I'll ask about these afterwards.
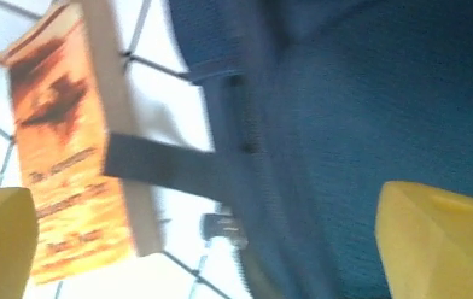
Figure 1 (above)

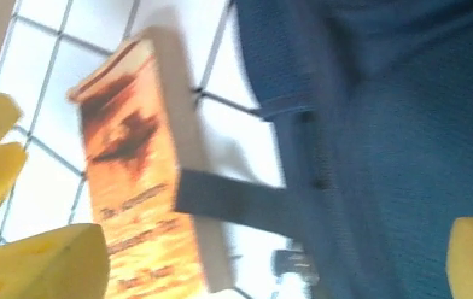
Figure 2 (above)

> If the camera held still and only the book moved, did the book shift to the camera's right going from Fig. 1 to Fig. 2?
yes
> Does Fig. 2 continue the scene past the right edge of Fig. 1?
no
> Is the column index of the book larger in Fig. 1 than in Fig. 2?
no
